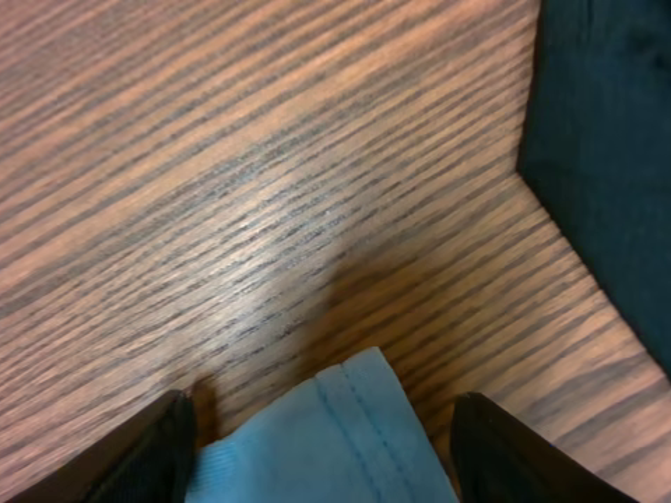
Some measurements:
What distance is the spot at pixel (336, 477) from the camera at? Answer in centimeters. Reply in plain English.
In camera coordinates, the spot at pixel (336, 477) has a depth of 9.2 centimeters.
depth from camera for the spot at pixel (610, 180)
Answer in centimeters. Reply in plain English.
The spot at pixel (610, 180) appears at a camera distance of 10.5 centimeters.
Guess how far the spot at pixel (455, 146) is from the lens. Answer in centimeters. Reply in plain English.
The spot at pixel (455, 146) has a depth from the camera of 10.9 centimeters.
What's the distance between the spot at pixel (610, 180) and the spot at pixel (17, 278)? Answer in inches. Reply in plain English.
The estimated distance from the spot at pixel (17, 278) to the spot at pixel (610, 180) is 5.6 inches.
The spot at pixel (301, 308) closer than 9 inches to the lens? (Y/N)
Y
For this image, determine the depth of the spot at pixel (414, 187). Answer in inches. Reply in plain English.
From the viewpoint of this photo, the spot at pixel (414, 187) is 4.3 inches away.
